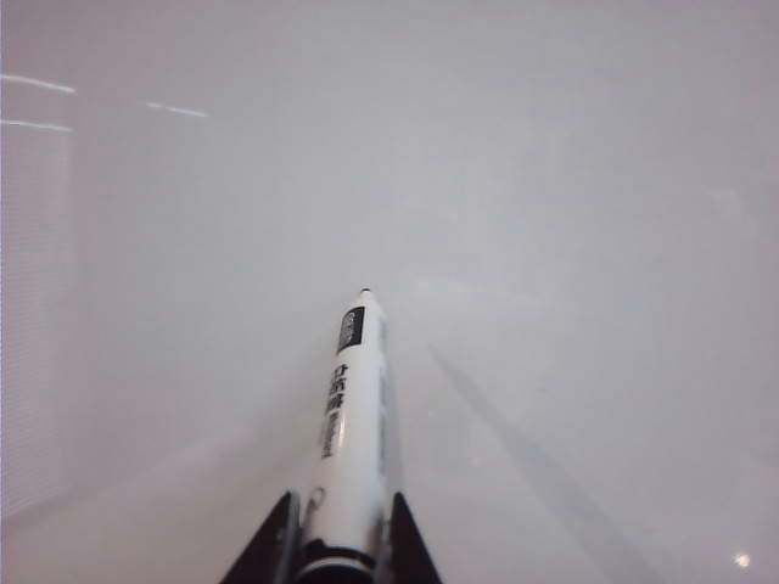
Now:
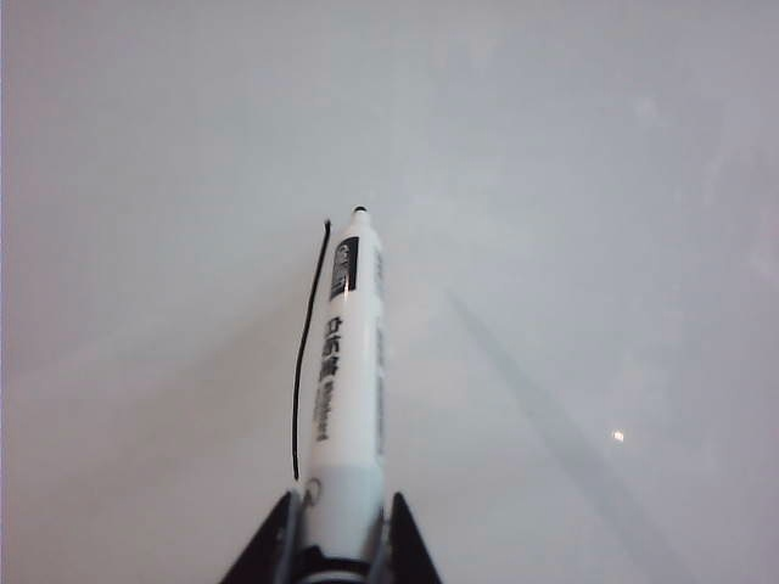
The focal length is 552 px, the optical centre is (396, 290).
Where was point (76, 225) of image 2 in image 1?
[183, 314]
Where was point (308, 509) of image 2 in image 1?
on the gripper
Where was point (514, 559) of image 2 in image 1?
out of view
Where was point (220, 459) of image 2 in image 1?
hidden
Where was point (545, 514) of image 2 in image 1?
out of view
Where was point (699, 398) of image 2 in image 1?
out of view
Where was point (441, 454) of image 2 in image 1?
[567, 555]
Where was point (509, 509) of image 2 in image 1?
out of view
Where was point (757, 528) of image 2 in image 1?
out of view
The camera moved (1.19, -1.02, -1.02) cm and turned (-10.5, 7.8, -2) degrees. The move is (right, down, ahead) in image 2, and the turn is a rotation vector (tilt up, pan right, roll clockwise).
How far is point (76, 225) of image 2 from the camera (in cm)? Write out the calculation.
Match in image 1: (183, 314)
Lens distortion: small
Without the rotation = (183, 314) rotated by (10.5, -7.8, 2) degrees = (89, 201)
Disparity in y = 201 - 225 = -24 px
Pixels from centre = 201 - 290 = -89 px
Depth = (focal length * move down - pixels from centre * move ahead) / disparity = (552 * (-1.02) - (-89) * (-1.02)) / (-24) = (-563.04 - 90.78) / (-24) = -653.82 / (-24) = 27.2 cm
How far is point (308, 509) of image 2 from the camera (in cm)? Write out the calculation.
Match in image 1: it moves with the camera, so can't triangulate
Depth by eye ≈ 9.2 cm
